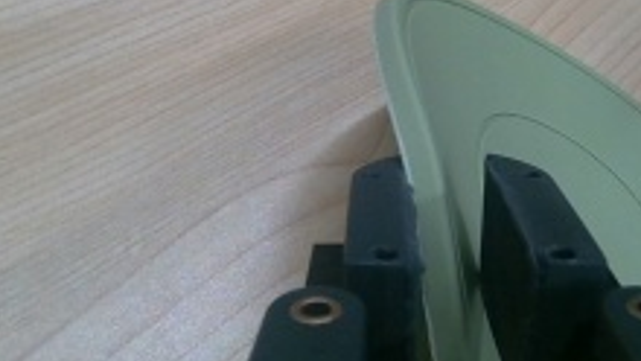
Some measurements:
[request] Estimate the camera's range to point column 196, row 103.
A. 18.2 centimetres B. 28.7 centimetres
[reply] A
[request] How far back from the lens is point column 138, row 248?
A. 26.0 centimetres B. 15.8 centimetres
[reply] B
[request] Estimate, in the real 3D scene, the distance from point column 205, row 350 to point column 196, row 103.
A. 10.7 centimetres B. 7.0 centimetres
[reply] B
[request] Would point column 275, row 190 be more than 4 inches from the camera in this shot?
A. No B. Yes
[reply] B
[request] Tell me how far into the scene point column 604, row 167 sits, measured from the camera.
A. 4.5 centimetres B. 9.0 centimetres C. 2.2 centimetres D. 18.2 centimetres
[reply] D
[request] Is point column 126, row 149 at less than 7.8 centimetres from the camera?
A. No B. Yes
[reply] A
